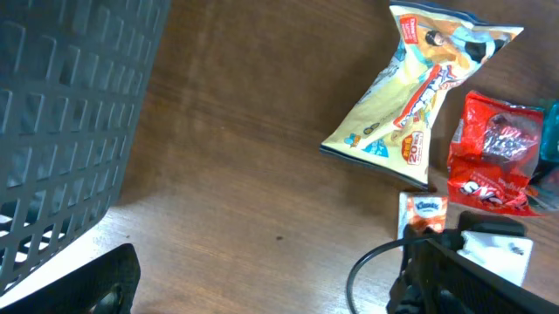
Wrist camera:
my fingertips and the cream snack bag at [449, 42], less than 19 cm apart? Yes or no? no
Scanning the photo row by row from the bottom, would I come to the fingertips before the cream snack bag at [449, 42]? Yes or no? yes
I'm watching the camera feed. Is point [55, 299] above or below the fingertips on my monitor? below
